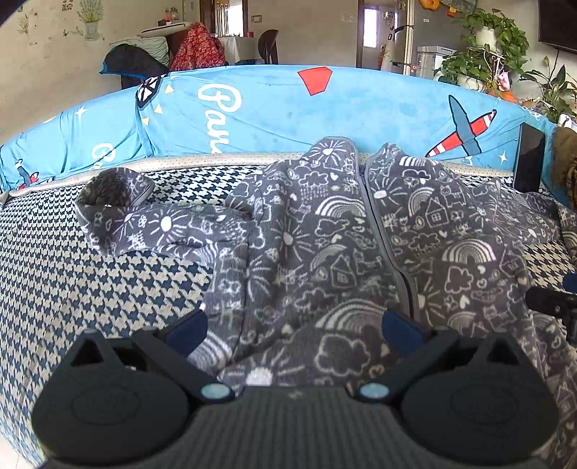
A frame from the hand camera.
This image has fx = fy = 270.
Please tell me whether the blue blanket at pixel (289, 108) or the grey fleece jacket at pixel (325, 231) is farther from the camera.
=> the blue blanket
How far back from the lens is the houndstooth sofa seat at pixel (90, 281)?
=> roughly 10.4 in
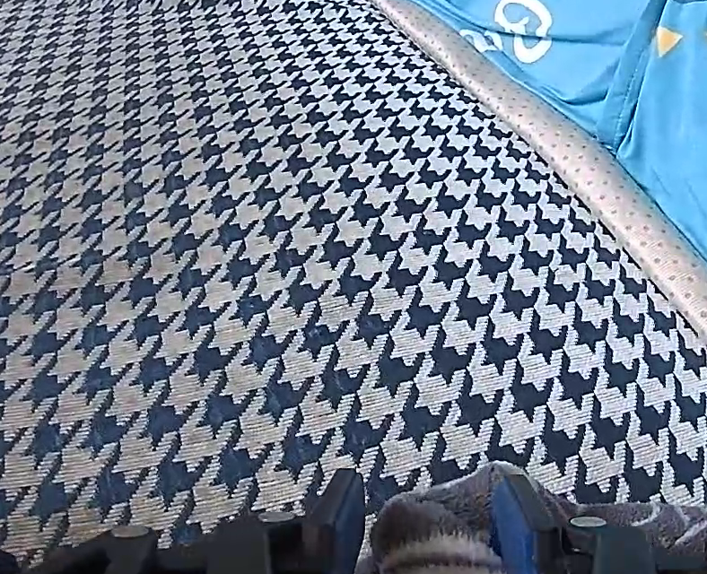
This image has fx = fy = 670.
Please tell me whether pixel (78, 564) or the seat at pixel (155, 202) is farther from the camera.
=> the seat at pixel (155, 202)
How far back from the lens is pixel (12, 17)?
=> roughly 19.9 in
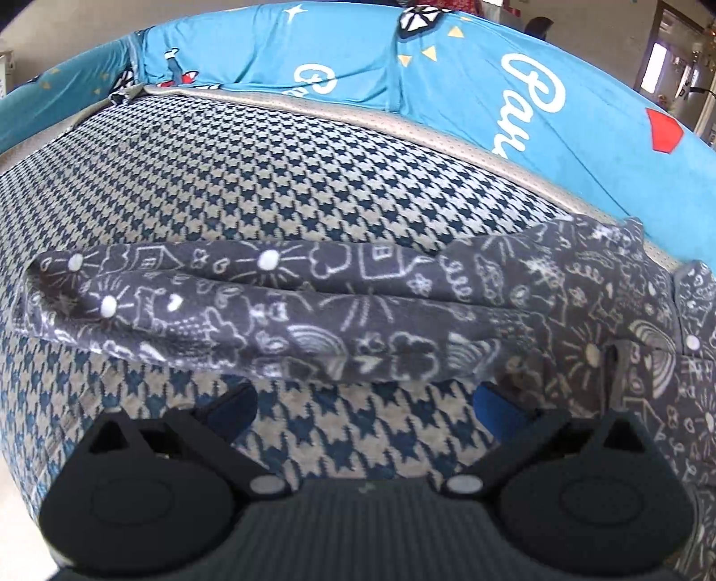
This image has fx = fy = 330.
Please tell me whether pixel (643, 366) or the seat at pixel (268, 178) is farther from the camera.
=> the seat at pixel (268, 178)
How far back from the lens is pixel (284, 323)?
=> roughly 7.1 in
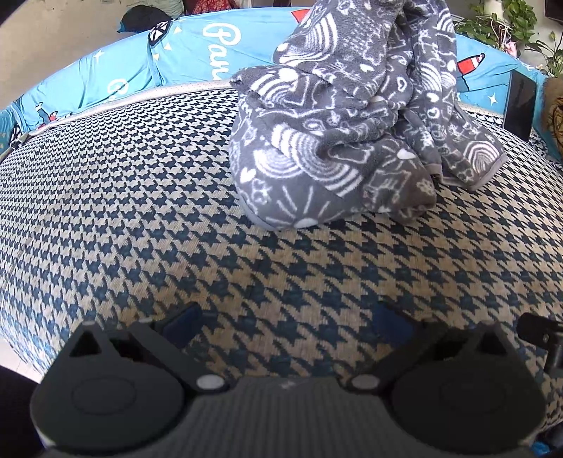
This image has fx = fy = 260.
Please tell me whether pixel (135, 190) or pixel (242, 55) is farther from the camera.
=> pixel (242, 55)
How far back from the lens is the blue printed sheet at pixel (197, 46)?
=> roughly 15.7 in
